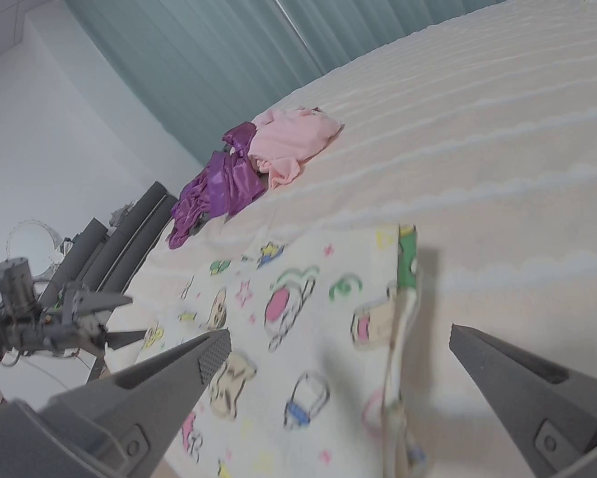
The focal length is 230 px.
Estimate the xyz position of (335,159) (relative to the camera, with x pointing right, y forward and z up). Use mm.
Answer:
(56, 347, 123)

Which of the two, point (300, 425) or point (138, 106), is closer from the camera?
point (300, 425)

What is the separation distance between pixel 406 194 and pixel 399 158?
0.07m

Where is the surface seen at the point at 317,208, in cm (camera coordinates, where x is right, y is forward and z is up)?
(2.3, 29.4, 3.8)

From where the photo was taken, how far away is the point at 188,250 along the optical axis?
1.685ft

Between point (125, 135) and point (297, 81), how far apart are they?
65.04 inches

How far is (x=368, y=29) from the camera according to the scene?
3.253 ft

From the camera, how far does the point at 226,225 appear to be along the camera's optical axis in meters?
0.46

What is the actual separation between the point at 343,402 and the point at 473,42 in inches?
27.72

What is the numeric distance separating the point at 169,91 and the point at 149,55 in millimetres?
367

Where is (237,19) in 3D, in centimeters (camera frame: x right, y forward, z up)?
(-45.6, 112.9, 138.9)

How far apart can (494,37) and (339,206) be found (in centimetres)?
56.8

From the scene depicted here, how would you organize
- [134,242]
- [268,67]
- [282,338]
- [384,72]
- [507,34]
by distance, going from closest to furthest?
[282,338] < [507,34] < [384,72] < [268,67] < [134,242]

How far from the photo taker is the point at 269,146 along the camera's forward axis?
0.41 metres

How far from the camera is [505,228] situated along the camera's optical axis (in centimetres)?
12.4

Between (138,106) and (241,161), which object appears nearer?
(241,161)

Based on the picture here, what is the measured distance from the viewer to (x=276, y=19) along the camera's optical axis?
1.08 m

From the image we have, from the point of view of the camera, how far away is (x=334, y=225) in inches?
9.97

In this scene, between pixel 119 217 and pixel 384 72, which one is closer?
pixel 384 72

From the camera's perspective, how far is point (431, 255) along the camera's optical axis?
0.507ft

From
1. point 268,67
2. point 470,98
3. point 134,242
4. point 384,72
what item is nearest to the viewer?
point 470,98

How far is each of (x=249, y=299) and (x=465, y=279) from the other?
0.534ft

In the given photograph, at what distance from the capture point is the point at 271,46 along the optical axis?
48.59 inches
